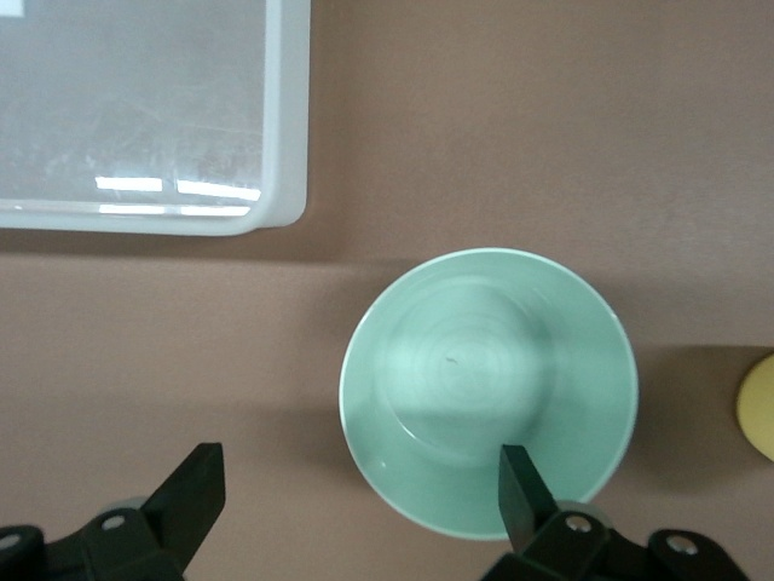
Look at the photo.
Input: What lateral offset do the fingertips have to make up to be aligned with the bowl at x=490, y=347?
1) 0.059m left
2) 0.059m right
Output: 2)
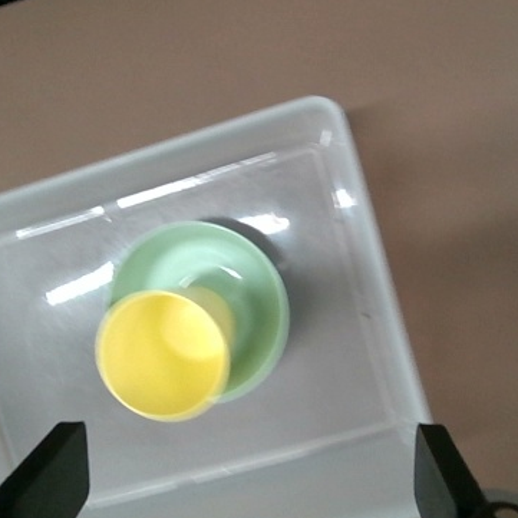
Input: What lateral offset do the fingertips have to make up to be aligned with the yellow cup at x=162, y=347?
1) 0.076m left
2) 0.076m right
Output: 1)
